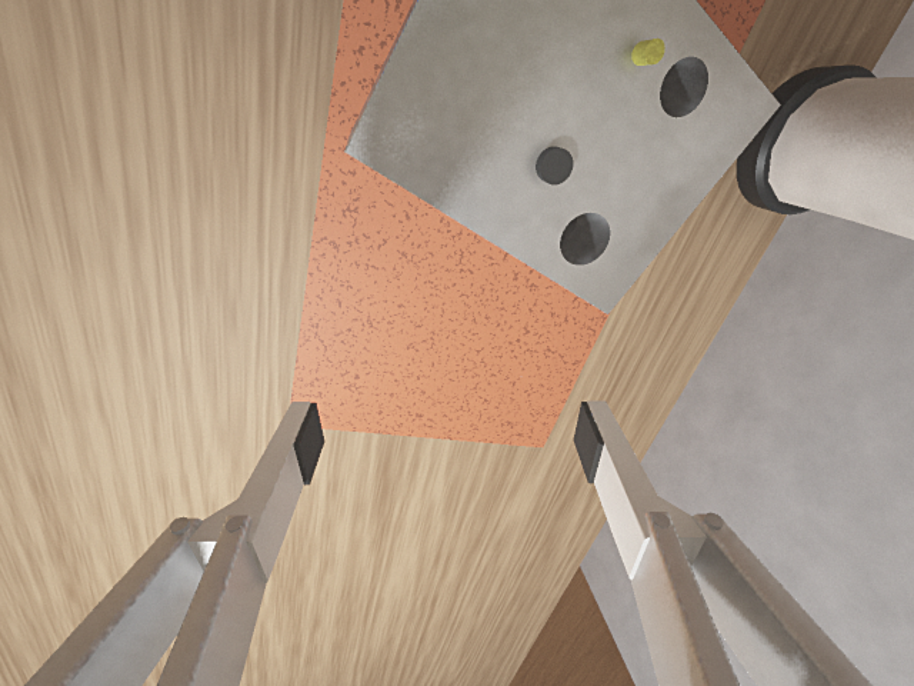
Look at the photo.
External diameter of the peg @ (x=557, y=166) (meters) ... 0.016 m
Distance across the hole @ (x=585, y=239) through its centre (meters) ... 0.028 m
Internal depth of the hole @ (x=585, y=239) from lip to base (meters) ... 0.040 m
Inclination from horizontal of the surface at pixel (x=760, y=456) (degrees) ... 90 degrees
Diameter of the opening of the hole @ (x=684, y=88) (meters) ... 0.024 m
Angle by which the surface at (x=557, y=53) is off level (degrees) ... 0 degrees
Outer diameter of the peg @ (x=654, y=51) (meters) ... 0.009 m
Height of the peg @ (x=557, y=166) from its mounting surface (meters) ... 0.006 m
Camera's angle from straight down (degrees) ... 32 degrees
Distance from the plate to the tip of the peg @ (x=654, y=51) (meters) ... 0.010 m
